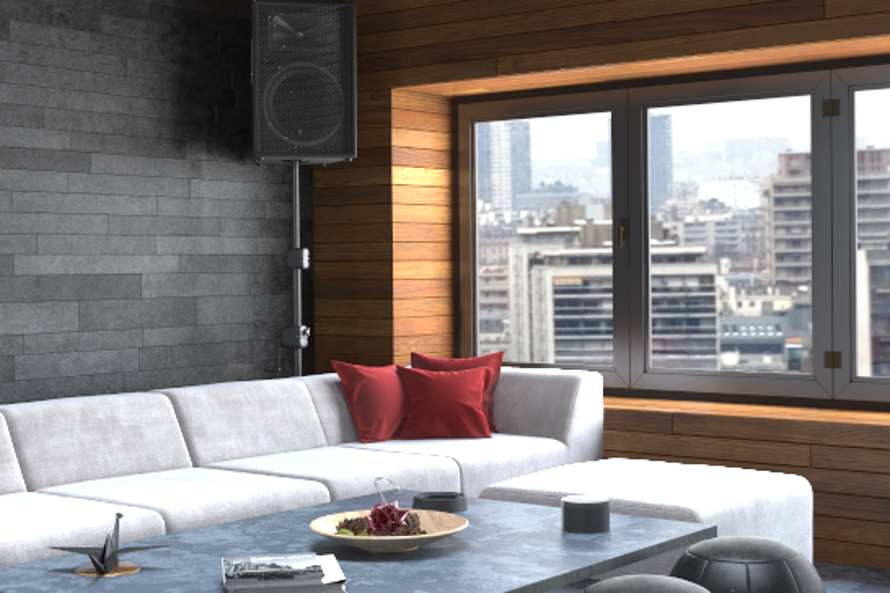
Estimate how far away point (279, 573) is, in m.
3.116
